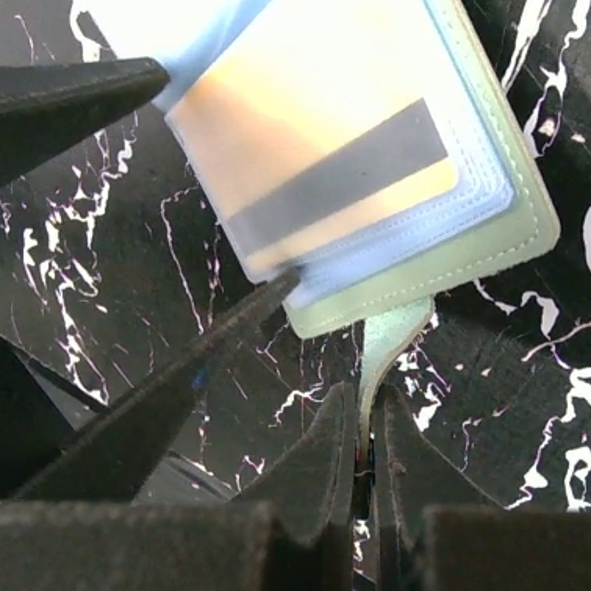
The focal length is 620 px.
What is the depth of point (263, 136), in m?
0.16
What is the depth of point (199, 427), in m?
0.27
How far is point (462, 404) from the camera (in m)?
0.19
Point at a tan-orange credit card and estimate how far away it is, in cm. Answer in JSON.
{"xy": [308, 133], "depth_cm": 15.0}
